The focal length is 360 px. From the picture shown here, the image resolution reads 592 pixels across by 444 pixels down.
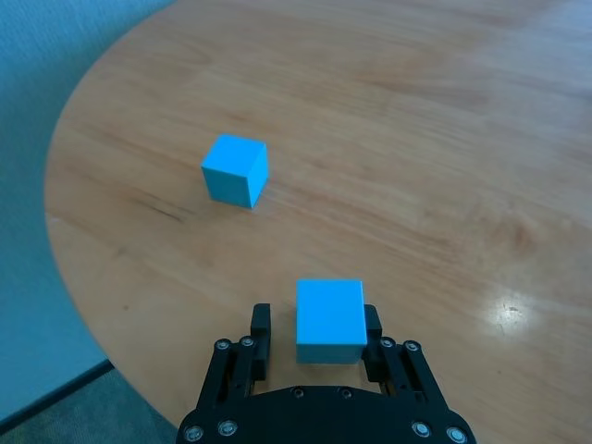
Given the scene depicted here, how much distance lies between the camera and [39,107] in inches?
16.65

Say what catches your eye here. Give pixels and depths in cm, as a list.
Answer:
- block [330, 318]: 15.3 cm

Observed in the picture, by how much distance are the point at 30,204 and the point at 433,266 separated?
1.734 feet

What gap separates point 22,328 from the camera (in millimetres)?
632

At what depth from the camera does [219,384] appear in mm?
124

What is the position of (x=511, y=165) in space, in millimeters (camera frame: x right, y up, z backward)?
(155, 43, -253)

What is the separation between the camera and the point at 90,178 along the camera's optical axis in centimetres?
25.1

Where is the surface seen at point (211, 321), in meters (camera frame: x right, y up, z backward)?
(-0.042, -0.050, -0.189)

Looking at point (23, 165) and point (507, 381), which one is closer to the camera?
point (507, 381)

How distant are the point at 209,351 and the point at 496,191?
0.205 meters

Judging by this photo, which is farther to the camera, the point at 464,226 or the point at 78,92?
the point at 78,92

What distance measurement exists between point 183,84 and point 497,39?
304 mm

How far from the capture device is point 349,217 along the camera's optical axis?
228 mm

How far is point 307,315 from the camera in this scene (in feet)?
0.506

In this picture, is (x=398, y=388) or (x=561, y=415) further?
(x=561, y=415)

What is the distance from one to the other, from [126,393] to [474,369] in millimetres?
900

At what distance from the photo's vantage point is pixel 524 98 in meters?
0.297

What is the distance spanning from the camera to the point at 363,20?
0.379m
